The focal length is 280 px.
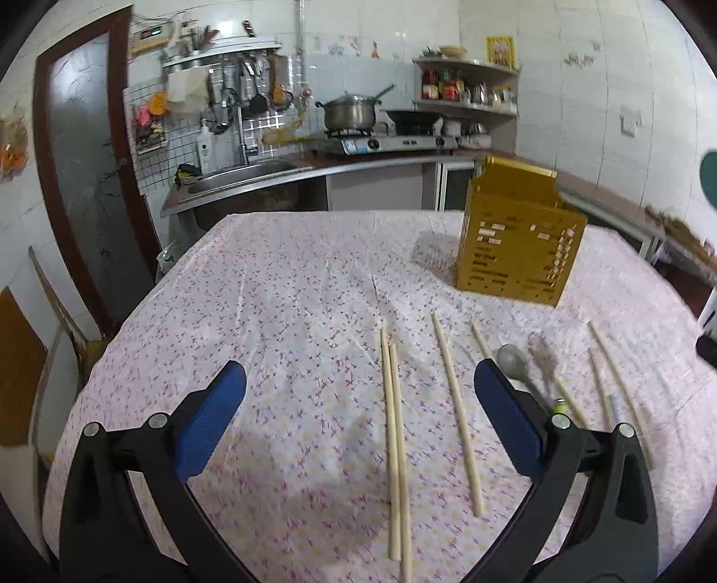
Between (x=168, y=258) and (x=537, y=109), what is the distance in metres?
2.357

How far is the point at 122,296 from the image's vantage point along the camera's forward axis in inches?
47.48

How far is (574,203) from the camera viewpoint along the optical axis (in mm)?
930

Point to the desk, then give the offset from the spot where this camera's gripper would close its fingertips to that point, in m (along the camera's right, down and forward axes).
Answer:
(268,292), offset (-0.113, -0.027, 0.208)

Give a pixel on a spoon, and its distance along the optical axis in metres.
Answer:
[515, 358], 0.238 metres

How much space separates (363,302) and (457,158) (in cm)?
128.2

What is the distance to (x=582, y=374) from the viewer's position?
0.214 m

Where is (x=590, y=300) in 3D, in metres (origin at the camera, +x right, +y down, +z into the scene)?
(0.353, 0.021, 0.310)

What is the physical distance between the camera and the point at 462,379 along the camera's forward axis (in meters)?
0.232

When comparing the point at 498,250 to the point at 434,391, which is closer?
the point at 434,391

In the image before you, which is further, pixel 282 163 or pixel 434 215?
pixel 282 163

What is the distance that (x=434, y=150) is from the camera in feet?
4.178

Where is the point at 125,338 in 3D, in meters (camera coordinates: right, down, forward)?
(-0.295, 0.066, 0.254)

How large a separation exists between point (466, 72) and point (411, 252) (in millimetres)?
1929

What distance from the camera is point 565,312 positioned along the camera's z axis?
29.4 centimetres

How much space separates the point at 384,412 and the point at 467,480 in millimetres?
89

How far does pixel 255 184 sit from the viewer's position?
84.2 centimetres

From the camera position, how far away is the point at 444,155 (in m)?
1.228
